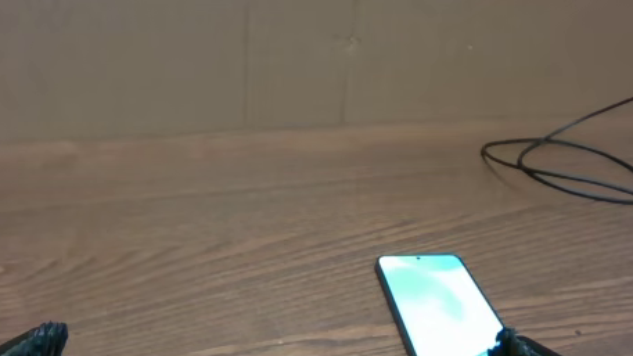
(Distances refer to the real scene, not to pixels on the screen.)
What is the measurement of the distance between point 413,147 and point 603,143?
1.006 ft

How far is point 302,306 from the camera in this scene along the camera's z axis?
0.338m

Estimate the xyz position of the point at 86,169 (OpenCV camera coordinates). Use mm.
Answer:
(-260, -10, 491)

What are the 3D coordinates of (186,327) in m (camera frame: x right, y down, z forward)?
(-0.092, 0.105, 0.307)

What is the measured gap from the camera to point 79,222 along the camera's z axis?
404 mm

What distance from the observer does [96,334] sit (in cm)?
29.2

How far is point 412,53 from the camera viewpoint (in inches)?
26.25

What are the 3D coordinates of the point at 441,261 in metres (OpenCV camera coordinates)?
(0.106, 0.071, 0.389)

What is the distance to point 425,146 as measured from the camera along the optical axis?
63.6 centimetres

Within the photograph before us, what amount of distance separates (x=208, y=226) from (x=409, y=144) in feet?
1.080

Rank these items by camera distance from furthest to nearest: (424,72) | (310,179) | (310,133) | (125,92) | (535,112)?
(535,112) > (424,72) > (310,133) > (125,92) > (310,179)

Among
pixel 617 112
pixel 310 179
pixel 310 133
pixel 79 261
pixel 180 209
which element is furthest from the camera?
pixel 617 112

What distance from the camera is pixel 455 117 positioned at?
0.740 meters

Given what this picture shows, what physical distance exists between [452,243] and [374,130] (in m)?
0.272

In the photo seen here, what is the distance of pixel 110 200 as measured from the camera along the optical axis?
44.0 cm

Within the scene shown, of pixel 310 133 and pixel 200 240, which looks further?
pixel 310 133

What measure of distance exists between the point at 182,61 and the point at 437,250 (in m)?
0.382

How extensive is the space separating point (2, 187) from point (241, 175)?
25.0 centimetres

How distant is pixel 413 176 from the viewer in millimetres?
549

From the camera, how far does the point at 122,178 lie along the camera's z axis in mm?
483

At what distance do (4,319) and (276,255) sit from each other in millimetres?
208

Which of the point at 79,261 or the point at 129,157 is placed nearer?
the point at 79,261

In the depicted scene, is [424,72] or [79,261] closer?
[79,261]
